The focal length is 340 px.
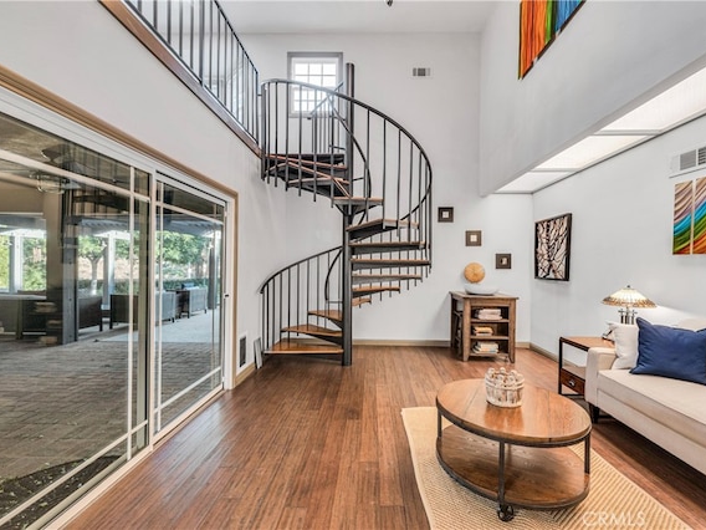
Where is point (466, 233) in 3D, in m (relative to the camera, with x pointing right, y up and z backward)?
(1.80, 0.50, -5.26)

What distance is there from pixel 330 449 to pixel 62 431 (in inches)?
61.0

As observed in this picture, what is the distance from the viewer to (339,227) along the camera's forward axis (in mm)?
5308

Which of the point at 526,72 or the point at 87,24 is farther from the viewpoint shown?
the point at 526,72

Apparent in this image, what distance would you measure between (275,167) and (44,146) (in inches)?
90.0

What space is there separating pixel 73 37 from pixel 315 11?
416cm

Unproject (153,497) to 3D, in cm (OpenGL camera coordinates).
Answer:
(-113, -132, -196)

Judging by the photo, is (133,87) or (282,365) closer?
(133,87)

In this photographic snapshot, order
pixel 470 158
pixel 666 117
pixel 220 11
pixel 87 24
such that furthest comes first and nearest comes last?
1. pixel 470 158
2. pixel 220 11
3. pixel 666 117
4. pixel 87 24

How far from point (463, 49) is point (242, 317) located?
16.9 ft

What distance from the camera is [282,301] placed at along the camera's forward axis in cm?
514

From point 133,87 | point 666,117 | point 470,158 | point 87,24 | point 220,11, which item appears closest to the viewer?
point 87,24

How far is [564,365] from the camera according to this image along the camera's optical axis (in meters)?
3.23

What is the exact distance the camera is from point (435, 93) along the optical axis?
5284 mm

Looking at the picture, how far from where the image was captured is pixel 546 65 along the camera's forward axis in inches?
127

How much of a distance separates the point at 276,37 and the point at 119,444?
5644mm

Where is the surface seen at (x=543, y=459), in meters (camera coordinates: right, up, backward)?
(1.15, -1.17, -1.99)

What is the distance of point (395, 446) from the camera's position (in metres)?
2.43

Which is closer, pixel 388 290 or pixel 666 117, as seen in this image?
pixel 666 117

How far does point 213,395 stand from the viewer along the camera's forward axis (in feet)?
11.0

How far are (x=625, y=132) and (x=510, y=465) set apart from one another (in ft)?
9.14

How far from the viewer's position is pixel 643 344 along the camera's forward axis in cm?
248

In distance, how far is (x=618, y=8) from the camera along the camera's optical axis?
2258 millimetres
